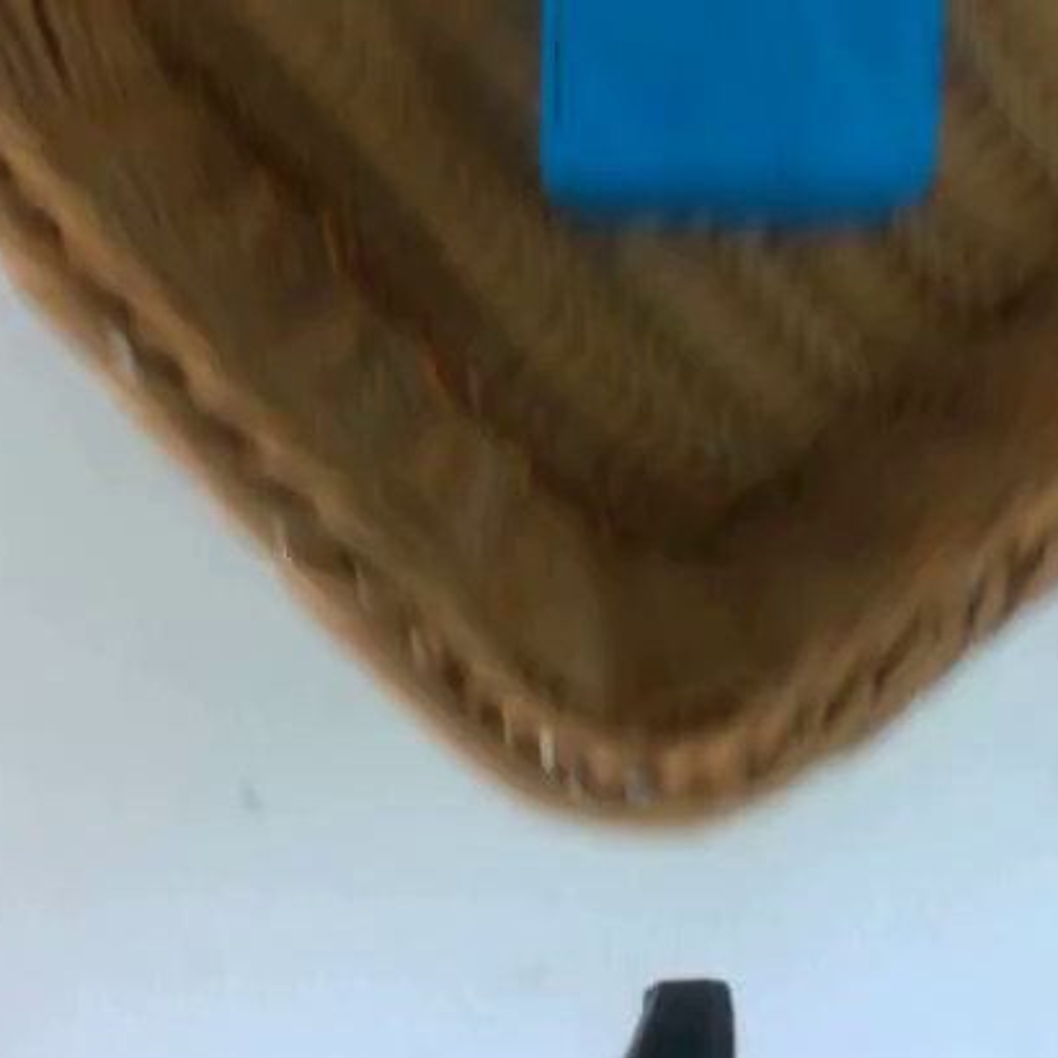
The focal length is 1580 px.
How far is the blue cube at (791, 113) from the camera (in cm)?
19.4
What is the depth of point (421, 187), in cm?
25.1
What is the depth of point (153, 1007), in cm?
27.6
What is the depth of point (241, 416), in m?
0.201
